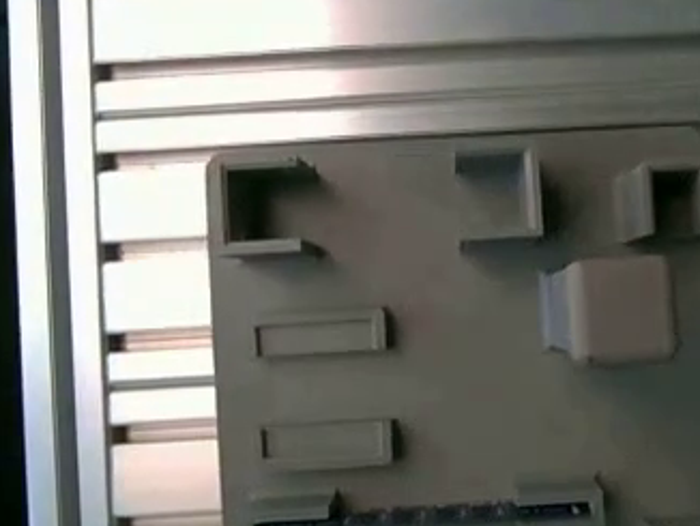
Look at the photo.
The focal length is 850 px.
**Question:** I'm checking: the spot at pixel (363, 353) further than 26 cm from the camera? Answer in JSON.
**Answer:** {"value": true}

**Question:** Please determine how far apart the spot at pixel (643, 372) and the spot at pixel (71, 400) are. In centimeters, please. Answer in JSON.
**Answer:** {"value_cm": 25.0}

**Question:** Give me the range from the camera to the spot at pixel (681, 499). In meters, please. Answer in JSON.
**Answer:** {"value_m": 0.350}

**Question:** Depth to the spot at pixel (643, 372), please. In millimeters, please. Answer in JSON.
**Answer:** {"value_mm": 354}

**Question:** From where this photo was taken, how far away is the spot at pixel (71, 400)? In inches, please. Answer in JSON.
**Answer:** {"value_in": 15.4}

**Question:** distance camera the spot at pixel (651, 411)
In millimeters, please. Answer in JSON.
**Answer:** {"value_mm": 353}

